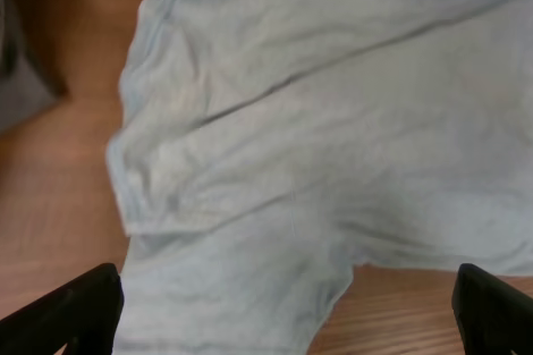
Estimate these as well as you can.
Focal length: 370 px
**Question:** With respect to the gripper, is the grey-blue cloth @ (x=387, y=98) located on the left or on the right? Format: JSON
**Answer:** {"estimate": "right"}

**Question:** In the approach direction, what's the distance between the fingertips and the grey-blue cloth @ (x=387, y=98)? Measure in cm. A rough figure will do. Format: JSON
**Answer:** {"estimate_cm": 27}

